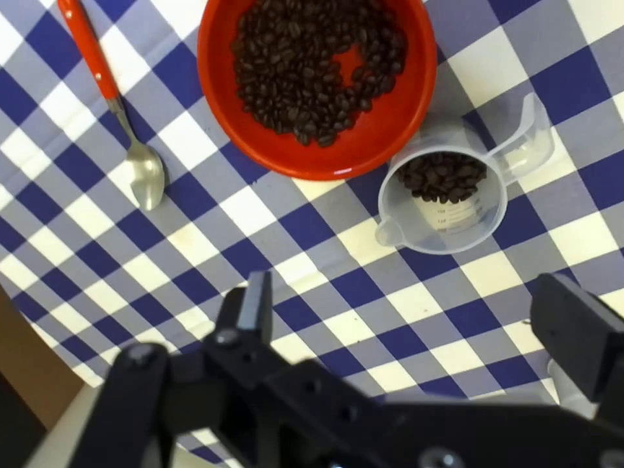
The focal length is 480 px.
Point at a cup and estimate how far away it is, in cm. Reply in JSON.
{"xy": [432, 228], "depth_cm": 38.4}
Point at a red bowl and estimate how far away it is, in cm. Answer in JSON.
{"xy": [366, 145], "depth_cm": 37.3}
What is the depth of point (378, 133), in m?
0.37
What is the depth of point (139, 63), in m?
0.41
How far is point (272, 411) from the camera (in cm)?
9.3
